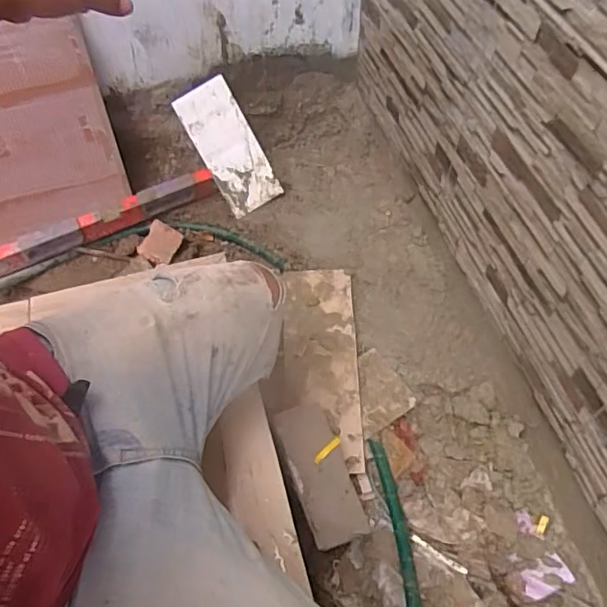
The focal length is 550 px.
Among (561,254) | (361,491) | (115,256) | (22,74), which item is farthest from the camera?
(115,256)

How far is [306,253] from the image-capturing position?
1.031m

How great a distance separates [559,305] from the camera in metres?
0.645

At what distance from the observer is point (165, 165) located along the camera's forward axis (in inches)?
44.63

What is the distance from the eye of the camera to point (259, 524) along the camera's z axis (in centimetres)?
64.2

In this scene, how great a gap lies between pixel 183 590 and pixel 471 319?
63.6 centimetres

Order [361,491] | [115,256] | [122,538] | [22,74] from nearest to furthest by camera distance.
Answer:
[122,538] < [361,491] < [22,74] < [115,256]

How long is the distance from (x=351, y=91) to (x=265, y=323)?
65.4cm

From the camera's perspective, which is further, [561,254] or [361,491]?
[361,491]

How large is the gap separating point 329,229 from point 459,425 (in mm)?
445

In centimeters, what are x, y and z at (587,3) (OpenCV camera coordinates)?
(24.6, -26.0, 50.5)

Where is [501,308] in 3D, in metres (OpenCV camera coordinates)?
(0.271, 0.008, 0.773)

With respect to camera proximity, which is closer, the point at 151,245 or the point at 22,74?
the point at 22,74

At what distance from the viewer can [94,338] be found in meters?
0.534

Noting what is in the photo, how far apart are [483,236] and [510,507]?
377mm

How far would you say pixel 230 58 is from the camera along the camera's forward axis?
101.3cm

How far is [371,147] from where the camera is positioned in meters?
1.125

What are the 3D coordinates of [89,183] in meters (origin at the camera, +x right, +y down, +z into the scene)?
(-0.405, -0.226, 1.019)

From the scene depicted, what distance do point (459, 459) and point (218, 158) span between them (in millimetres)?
690

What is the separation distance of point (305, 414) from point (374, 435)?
0.425 feet

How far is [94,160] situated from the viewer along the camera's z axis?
3.296 feet

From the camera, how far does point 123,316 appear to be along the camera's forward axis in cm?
55.9

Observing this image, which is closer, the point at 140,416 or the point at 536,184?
the point at 140,416
